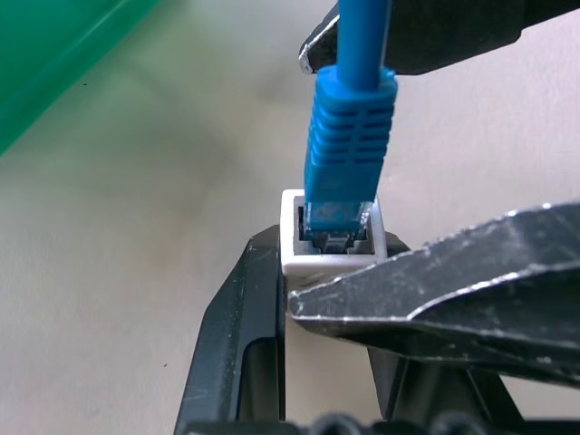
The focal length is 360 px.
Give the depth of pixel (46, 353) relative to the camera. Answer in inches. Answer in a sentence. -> Relative to the camera, pixel (46, 353) sits at a depth of 3.3 inches.
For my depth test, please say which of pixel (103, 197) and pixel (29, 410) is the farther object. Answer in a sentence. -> Between pixel (29, 410) and pixel (103, 197), the one that lies farther from the camera is pixel (103, 197).
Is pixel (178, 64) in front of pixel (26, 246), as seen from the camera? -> no
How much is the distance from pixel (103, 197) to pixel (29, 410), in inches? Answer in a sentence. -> The estimated distance from pixel (29, 410) to pixel (103, 197) is 2.1 inches.
